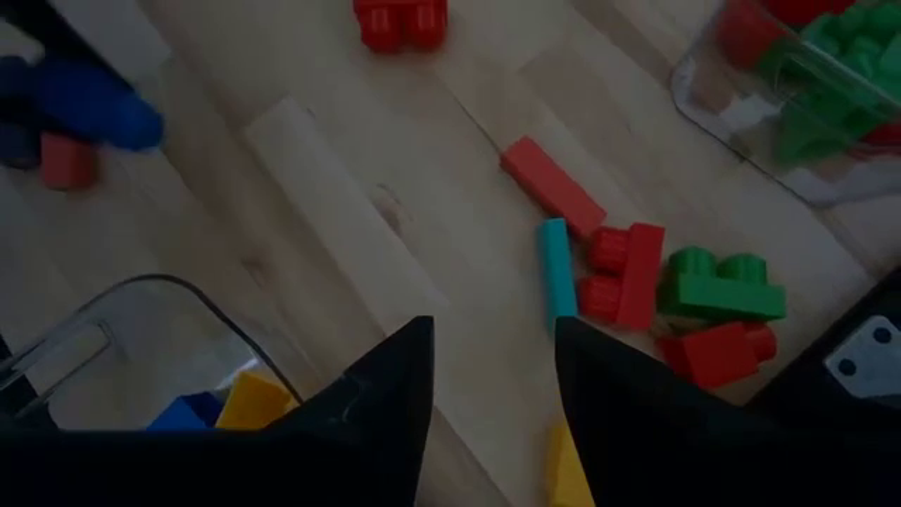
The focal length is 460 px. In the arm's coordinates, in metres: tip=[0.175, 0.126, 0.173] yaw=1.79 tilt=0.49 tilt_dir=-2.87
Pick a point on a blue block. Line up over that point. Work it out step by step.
Blue block: at (552, 231)
Spot straight below the gripper: (477, 321)
Offset right in the image ≈ 0.046 m
Offset up in the image ≈ 0.055 m
Image right, in the arm's axes = (cos(yaw), sin(yaw)) = (cos(1.79), sin(1.79)) = (-0.217, 0.976)
Image up, in the arm's axes = (-sin(yaw), cos(yaw)) = (-0.976, -0.217)
Move = offset right × image right + offset up × image up = 0.046 × (-0.217, 0.976) + 0.055 × (-0.976, -0.217) = (-0.064, 0.033) m
Target = tip + move = (0.175, 0.126) + (-0.064, 0.033) = (0.111, 0.159) m
Length of the move = √((-0.064)² + 0.033²) = 0.072 m
Lined up already (within 0.02 m)? 0.072 ≥ 0.02, so no
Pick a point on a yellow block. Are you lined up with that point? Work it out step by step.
Yellow block: at (568, 483)
Spot straight below the gripper: (477, 321)
Offset right in the image ≈ 0.049 m
Offset up in the image ≈ -0.088 m
Image right, in the arm's axes = (cos(yaw), sin(yaw)) = (cos(1.79), sin(1.79)) = (-0.217, 0.976)
Image up, in the arm's axes = (-sin(yaw), cos(yaw)) = (-0.976, -0.217)
Move = offset right × image right + offset up × image up = 0.049 × (-0.217, 0.976) + (-0.088) × (-0.976, -0.217) = (0.075, 0.067) m
Target = tip + move = (0.175, 0.126) + (0.075, 0.067) = (0.250, 0.193) m
Length of the move = √(0.075² + 0.067²) = 0.101 m
Lined up (within 0.02 m)? 0.101 ≥ 0.02, so no
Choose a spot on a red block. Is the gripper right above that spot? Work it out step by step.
Red block: at (527, 162)
Spot straight below the gripper: (477, 321)
Offset right in the image ≈ 0.032 m
Offset up in the image ≈ 0.103 m
Image right, in the arm's axes = (cos(yaw), sin(yaw)) = (cos(1.79), sin(1.79)) = (-0.217, 0.976)
Image up, in the arm's axes = (-sin(yaw), cos(yaw)) = (-0.976, -0.217)
Move = offset right × image right + offset up × image up = 0.032 × (-0.217, 0.976) + 0.103 × (-0.976, -0.217) = (-0.107, 0.009) m
Target = tip + move = (0.175, 0.126) + (-0.107, 0.009) = (0.068, 0.135) m
Length of the move = √((-0.107)² + 0.009²) = 0.107 m
Lined up (within 0.02 m)? 0.107 ≥ 0.02, so no
